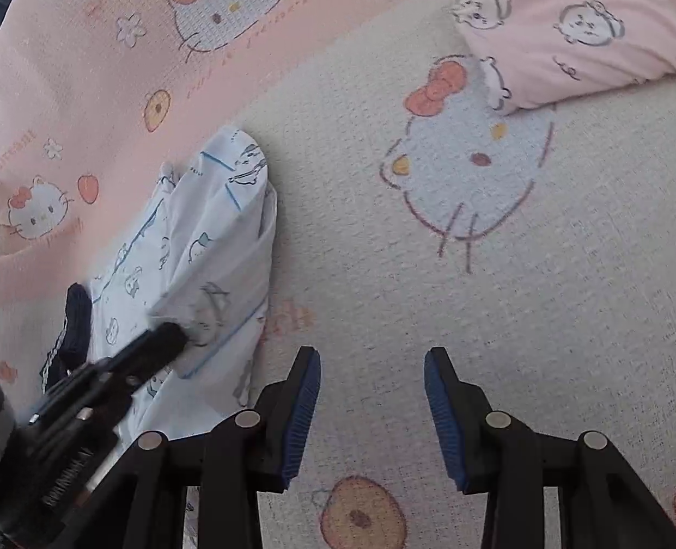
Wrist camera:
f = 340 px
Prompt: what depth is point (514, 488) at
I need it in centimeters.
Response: About 5.0 cm

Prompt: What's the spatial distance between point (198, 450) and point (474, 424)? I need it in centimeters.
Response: About 7.0 cm

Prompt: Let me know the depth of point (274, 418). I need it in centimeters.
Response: About 8.1 cm

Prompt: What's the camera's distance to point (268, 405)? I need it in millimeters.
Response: About 87 mm

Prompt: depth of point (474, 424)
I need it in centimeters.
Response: About 7.3 cm

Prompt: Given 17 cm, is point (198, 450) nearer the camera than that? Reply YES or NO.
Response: YES

